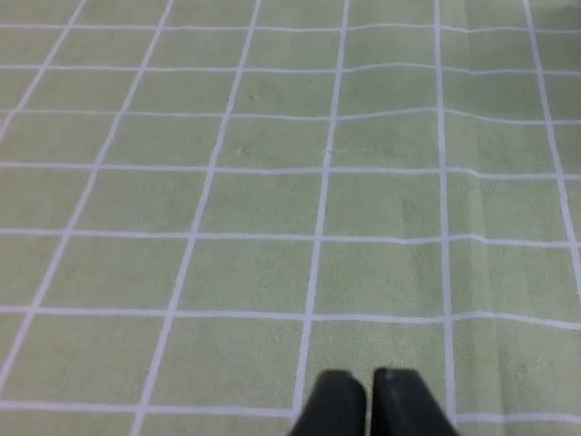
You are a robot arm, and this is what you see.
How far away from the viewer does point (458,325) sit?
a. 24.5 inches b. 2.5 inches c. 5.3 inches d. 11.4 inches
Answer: d
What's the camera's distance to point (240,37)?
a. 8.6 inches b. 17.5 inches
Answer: b
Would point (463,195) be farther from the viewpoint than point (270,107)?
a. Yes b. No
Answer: b
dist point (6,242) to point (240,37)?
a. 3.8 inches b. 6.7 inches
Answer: b
